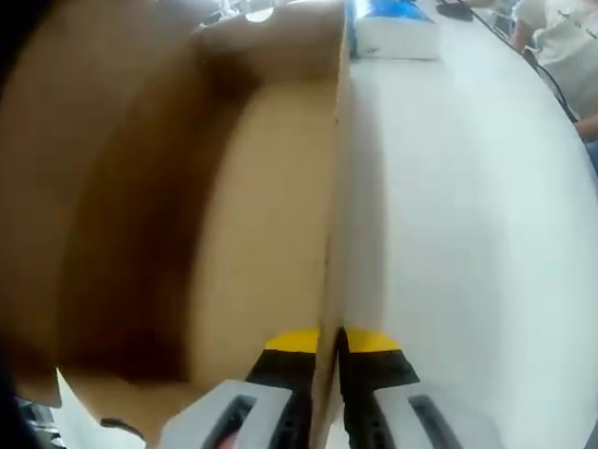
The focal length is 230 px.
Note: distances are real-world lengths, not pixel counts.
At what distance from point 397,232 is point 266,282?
3.43 inches

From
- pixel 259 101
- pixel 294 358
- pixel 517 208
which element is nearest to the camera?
pixel 294 358

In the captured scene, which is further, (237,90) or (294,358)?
(237,90)

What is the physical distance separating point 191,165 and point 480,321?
25.6cm

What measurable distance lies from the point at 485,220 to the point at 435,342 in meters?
0.089

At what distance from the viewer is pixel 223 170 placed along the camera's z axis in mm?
180

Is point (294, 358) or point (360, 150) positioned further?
point (360, 150)

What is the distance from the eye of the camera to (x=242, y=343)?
127 mm

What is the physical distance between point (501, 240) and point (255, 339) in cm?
17.4

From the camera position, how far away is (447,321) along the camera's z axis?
107mm

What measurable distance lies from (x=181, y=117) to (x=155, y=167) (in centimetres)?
5.7

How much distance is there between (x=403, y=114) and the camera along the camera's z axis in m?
0.169

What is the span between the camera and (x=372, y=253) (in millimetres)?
134

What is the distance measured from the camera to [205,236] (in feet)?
0.531

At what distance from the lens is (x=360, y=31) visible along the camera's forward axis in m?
0.177

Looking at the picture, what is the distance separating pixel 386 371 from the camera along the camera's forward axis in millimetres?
66

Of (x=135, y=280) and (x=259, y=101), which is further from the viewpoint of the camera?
(x=259, y=101)

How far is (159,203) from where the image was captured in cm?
17.0

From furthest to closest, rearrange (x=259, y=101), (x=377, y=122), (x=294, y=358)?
1. (x=259, y=101)
2. (x=377, y=122)
3. (x=294, y=358)

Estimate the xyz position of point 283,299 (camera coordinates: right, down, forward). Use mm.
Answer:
(-10, 44, 133)

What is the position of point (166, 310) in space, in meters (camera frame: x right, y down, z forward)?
(-0.103, 0.064, 0.147)

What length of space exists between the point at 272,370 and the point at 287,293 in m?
0.064

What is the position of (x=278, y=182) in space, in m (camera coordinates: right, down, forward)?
(-0.015, -0.029, 0.163)
